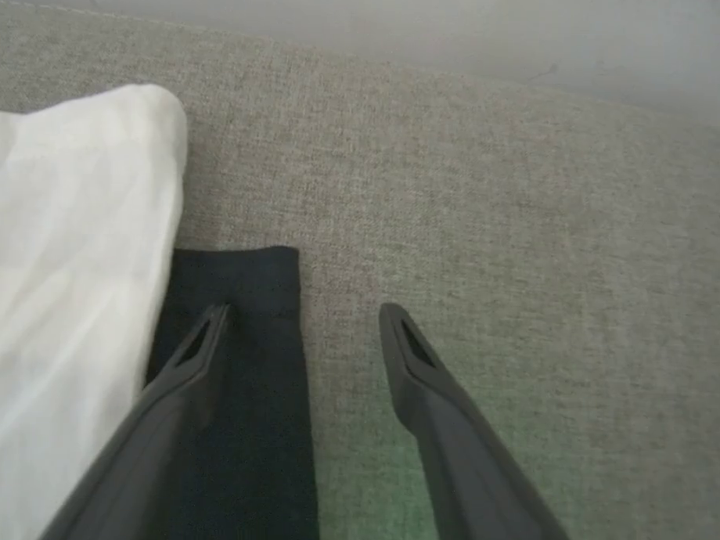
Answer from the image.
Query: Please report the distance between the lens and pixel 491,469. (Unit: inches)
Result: Approximately 2.6 in.
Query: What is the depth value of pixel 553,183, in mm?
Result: 163 mm from the camera.
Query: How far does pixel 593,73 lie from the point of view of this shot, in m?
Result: Its depth is about 0.265 m.
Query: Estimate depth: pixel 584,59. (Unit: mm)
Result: 254 mm from the camera.
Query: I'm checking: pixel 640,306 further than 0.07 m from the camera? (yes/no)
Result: yes
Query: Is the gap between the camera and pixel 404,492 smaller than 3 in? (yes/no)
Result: no
